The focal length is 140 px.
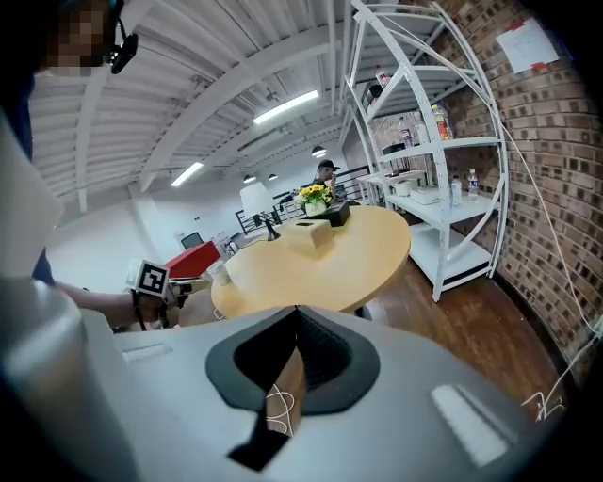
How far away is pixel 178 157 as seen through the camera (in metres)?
2.585

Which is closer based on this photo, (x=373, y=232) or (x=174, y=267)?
(x=373, y=232)

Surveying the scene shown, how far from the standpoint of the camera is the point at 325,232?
59.2 cm

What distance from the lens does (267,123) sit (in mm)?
2839

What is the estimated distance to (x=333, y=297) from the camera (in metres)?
0.313

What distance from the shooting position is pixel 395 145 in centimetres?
94.9

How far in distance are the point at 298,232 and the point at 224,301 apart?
1.312 ft

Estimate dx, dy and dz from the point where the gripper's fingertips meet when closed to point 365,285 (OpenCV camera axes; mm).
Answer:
(160, 59, 201)

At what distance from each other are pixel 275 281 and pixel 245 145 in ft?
14.273

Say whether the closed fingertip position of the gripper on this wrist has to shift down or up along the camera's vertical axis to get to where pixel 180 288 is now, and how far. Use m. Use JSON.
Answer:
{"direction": "down", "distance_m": 0.060}

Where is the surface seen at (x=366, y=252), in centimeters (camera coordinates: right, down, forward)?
(20.9, 4.7, 42.4)

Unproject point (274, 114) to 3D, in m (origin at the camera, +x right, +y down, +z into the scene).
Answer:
(-0.417, -2.082, 1.948)

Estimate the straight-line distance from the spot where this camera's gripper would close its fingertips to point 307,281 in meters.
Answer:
0.305

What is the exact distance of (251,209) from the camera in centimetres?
77.9

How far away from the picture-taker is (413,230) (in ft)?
4.348

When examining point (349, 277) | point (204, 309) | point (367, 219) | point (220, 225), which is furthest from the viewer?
point (220, 225)

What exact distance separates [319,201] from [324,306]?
1.978 feet

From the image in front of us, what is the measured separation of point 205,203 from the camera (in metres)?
4.548

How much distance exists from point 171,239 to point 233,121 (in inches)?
136.04

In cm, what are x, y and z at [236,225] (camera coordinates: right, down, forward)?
(-256.0, -51.1, 557.4)

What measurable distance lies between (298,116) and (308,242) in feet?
11.924

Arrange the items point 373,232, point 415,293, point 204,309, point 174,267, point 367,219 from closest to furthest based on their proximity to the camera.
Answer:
point 373,232 < point 367,219 < point 415,293 < point 174,267 < point 204,309

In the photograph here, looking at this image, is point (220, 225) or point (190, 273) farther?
point (220, 225)

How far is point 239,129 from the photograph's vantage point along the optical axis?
2841mm

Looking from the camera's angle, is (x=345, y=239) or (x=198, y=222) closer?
(x=345, y=239)

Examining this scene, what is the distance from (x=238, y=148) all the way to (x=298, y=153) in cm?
213.8

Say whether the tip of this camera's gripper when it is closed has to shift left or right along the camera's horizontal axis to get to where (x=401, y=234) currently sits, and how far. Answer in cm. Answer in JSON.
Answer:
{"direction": "right", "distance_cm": 35.5}
